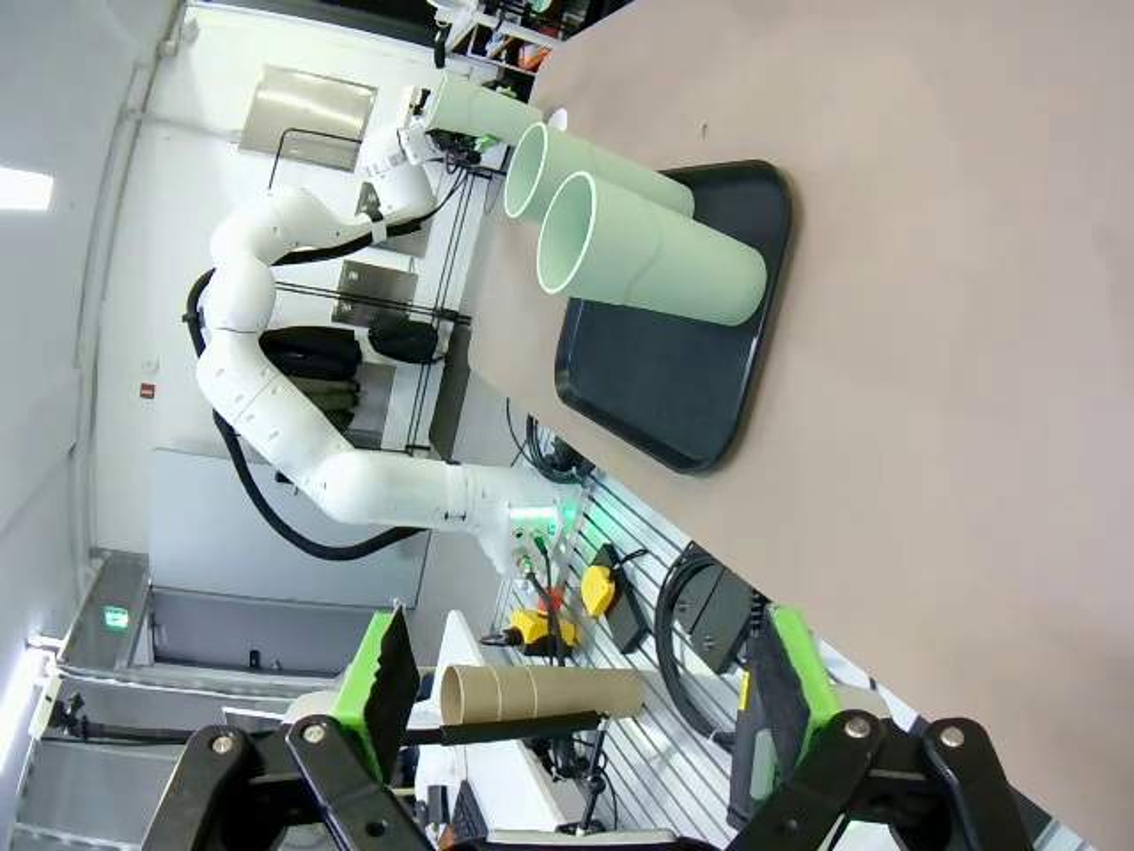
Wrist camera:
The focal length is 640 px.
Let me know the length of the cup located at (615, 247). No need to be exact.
about 17 centimeters

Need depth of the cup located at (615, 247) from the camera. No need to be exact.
about 40 centimeters

